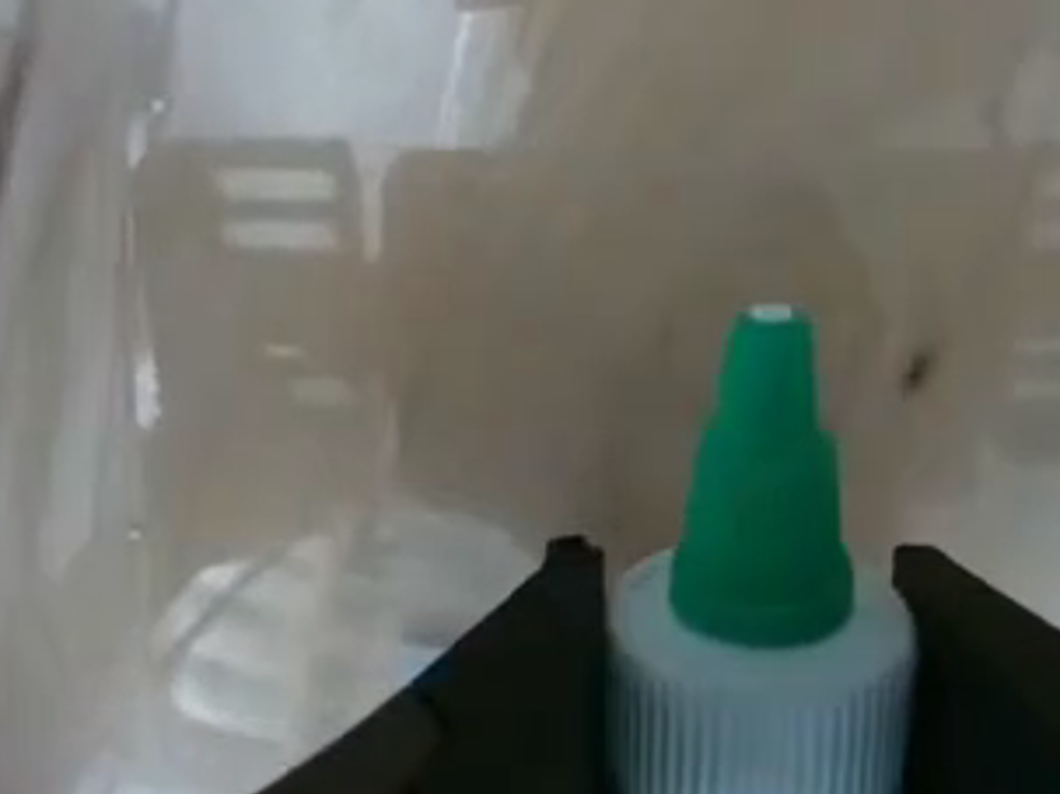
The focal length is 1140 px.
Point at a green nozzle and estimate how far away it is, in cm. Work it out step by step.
Location: (753, 491)
Opposite edges: (762, 309), (762, 645)
Size in the image = 645 - 309 = 336 px
Physical size ≈ 2.6 cm
Depth = focal length · physical size / size in the image = 1140 · 2.6 / 336 = 8.8 cm
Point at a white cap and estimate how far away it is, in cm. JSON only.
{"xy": [753, 722], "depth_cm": 8.3}
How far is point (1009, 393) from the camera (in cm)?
10.1
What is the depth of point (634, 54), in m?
0.091
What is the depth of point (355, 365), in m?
0.102
